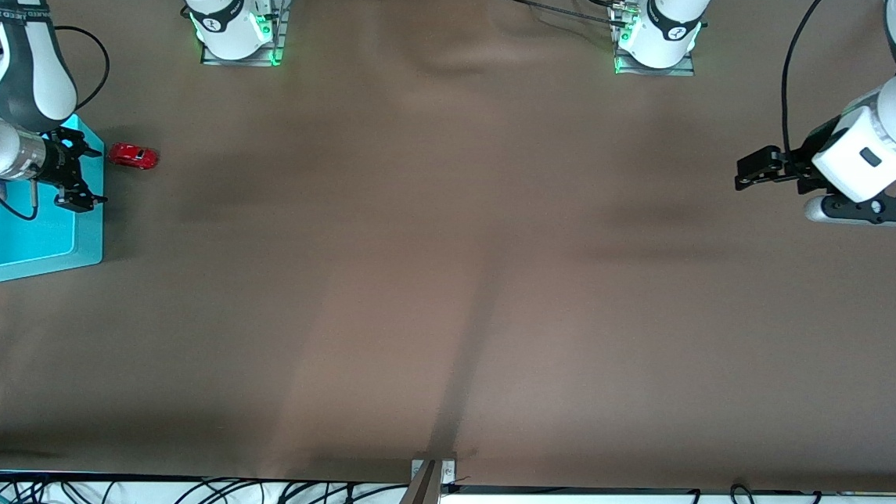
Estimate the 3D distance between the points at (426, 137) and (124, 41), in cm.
80.5
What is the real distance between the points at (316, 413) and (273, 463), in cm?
11.6
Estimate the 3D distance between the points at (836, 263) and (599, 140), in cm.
56.6
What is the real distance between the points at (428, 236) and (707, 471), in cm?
70.8
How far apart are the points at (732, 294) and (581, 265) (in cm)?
31.6
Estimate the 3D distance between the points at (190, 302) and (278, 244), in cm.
21.4
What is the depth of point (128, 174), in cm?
116.6
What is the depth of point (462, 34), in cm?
125.9
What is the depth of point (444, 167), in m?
1.16
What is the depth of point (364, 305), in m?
1.06
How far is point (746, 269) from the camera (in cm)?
108.7
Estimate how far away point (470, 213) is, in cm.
112.6
